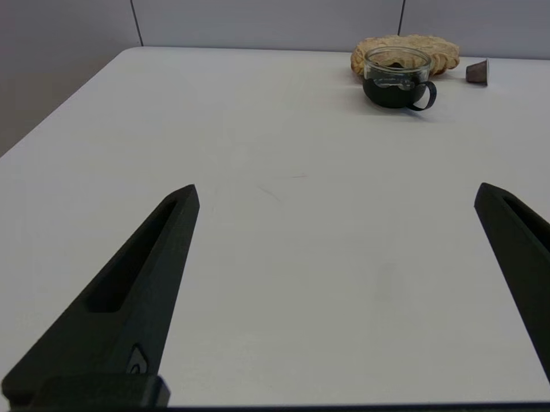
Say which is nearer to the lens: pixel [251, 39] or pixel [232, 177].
Pixel [232, 177].
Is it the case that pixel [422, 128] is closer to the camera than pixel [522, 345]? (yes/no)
No.
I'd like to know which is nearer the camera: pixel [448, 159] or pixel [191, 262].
Pixel [191, 262].
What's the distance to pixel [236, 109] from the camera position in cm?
43.9 cm.
